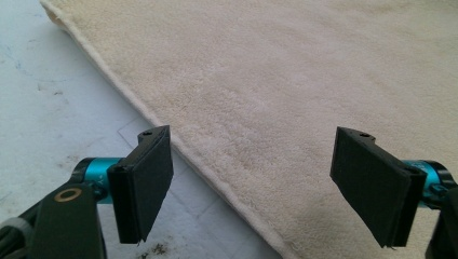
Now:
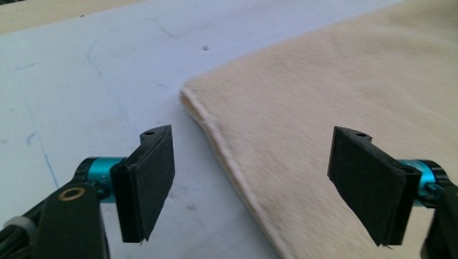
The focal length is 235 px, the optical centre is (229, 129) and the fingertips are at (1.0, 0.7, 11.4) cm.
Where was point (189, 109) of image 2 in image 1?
[65, 30]
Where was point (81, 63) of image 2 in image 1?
out of view
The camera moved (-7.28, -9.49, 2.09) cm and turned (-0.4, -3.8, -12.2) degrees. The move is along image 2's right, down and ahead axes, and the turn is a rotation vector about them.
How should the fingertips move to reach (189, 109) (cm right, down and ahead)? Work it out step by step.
In image 1: (65, 30)
Lens distortion: small
Without the rotation = (65, 30) rotated by (0.4, 3.8, 12.2) degrees = (110, 2)
Disparity in y = 2 - 109 = -107 px
Pixels from centre = 2 - 129 = -127 px
Depth = (focal length * move down - pixels from centre * move ahead) / disparity = (235 * (-9.49) - (-127) * 2.09) / (-107) = (-2230.15 - (-265.43)) / (-107) = -1964.72 / (-107) = 18.4 cm
Right of the camera = (x - centre x) * depth / focal length = (189 - 229) * 18.4 / 235 = -3.1 cm
Down from the camera = (y - centre y) * depth / focal length = (109 - 129) * 18.4 / 235 = -1.6 cm
From the fingertips = (right, down, depth) - fingertips = (-3.1, -1.6, 18.4) - (1.0, 0.7, 11.4) = (-4.1, -2.3, 7.0) cm
Between the fingers? no
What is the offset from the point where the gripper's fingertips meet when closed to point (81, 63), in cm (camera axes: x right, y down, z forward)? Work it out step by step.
In image 1: out of view, so can't triangulate
Depth ≈ 19.2 cm
Right of the camera ≈ -12.2 cm
Down from the camera ≈ -5.5 cm
From the fingertips = (right, down, depth) - fingertips = (-12.2, -5.5, 19.2) - (1.0, 0.7, 11.4) = (-13.2, -6.2, 7.8) cm
Between the fingers? no
